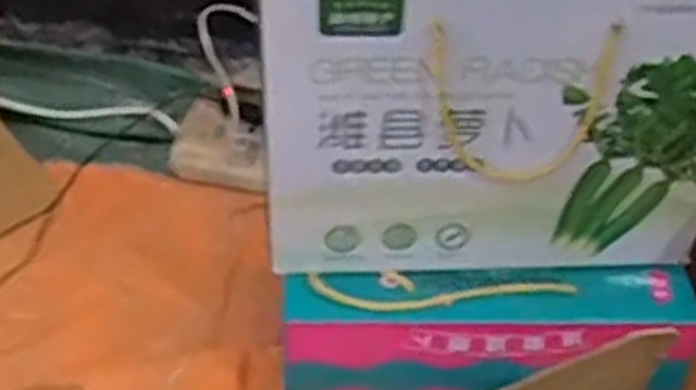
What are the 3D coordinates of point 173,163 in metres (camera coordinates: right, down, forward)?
(-0.179, -0.032, 1.138)

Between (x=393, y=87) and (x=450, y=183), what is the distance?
0.111 m

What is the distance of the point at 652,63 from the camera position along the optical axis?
764mm

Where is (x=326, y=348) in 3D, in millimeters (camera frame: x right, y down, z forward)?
(-16, 122, 861)

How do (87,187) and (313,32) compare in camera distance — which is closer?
(313,32)

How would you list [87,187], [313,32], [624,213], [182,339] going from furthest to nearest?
[87,187] > [182,339] > [624,213] > [313,32]

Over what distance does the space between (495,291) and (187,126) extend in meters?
0.437

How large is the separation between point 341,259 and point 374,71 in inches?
7.17

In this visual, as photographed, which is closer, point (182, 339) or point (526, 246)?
point (526, 246)

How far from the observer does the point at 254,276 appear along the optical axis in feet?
3.398

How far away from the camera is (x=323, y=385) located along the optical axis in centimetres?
88.0

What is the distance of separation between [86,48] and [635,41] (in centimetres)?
68.7

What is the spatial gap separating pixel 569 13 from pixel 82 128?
0.652 m

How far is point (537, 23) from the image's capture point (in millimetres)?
723

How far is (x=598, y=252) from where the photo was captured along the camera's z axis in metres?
0.883

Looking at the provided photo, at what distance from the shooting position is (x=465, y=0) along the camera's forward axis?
712 millimetres

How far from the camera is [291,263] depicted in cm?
86.8

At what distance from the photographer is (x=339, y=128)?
0.779 m

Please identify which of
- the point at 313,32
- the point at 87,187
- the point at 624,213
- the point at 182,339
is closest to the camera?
the point at 313,32

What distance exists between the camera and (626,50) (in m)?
0.757

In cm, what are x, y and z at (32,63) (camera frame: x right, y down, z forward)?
(-34.2, -14.3, 121.8)

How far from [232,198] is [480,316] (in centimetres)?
34.8

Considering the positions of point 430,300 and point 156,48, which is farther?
point 156,48
